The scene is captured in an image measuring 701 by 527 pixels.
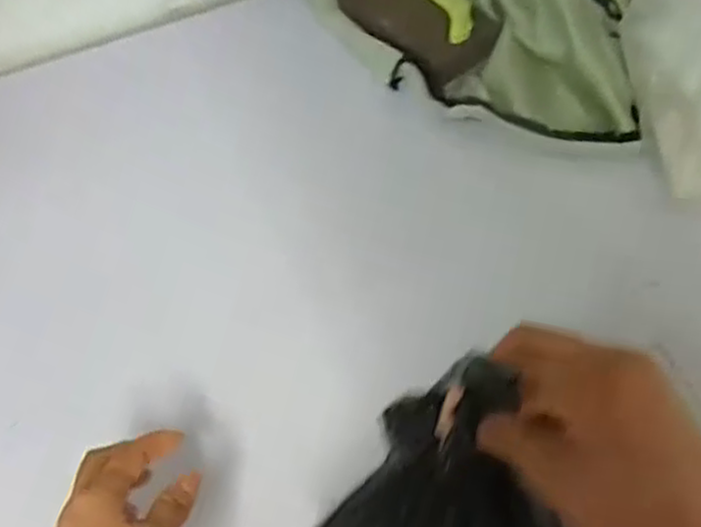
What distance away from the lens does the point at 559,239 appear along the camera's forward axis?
0.611m

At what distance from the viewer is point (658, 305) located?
574 mm

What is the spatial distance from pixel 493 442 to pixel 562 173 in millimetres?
394

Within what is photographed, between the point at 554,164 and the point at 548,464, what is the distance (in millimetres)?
406

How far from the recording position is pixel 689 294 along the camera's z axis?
1.878 feet

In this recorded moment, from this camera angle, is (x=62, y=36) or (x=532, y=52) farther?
(x=62, y=36)

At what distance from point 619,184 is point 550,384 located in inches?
15.29

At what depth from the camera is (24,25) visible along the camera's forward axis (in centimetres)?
82.9

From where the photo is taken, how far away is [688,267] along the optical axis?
22.75 inches

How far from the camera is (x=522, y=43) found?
0.710 meters

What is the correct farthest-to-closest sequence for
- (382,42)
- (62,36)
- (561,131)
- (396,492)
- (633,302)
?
(62,36) > (382,42) > (561,131) > (633,302) > (396,492)

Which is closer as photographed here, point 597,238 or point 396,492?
point 396,492

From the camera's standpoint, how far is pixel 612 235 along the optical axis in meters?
0.603

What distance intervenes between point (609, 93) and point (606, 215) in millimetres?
125

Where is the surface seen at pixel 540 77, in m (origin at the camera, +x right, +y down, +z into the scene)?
(0.182, -0.177, 0.705)

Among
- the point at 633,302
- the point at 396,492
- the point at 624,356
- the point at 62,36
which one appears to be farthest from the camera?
the point at 62,36

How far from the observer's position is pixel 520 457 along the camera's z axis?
0.929 feet

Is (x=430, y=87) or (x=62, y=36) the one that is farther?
(x=62, y=36)

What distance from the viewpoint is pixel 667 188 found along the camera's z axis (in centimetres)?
61.1

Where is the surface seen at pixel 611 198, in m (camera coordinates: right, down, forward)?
(0.221, -0.055, 0.615)

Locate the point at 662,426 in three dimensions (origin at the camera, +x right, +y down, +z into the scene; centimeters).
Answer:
(11.4, 5.9, 25.9)

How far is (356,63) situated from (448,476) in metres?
0.511

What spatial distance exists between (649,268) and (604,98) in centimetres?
16.8
